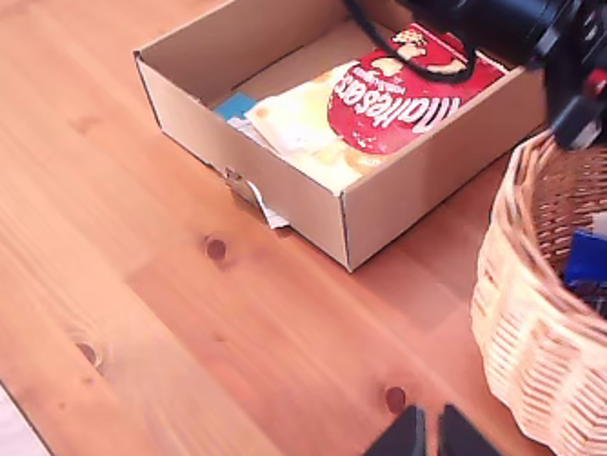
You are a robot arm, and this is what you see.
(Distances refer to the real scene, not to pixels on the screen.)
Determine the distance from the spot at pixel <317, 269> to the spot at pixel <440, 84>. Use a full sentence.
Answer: The segment joining the spot at pixel <317, 269> and the spot at pixel <440, 84> has a length of 6.3 in.
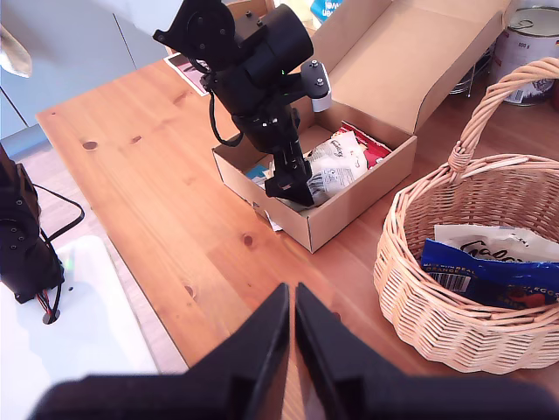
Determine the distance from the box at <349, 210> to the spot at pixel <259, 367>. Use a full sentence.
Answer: The segment joining the box at <349, 210> and the spot at pixel <259, 367> has a length of 17.0 in.
